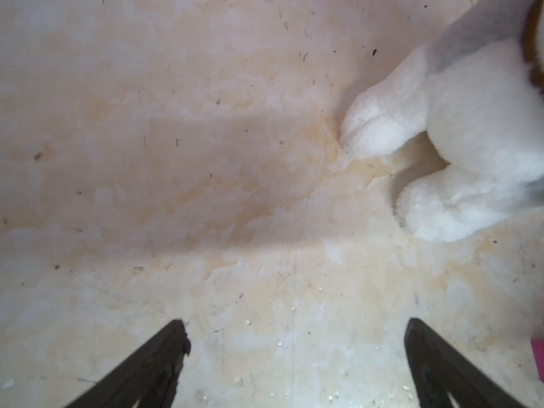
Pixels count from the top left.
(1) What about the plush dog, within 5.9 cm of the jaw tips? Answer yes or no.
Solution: no
